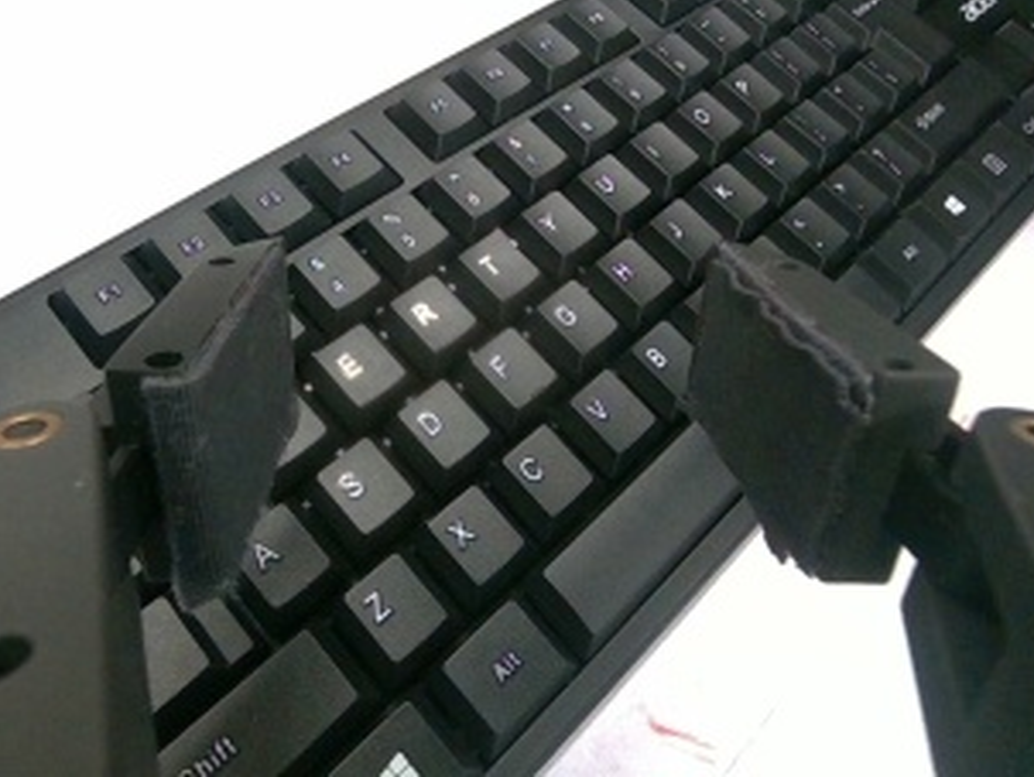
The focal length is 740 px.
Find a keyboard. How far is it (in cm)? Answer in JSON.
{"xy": [837, 111], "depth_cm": 20.1}
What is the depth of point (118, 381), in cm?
7.7
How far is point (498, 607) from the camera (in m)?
0.129
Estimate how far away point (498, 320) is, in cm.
15.6
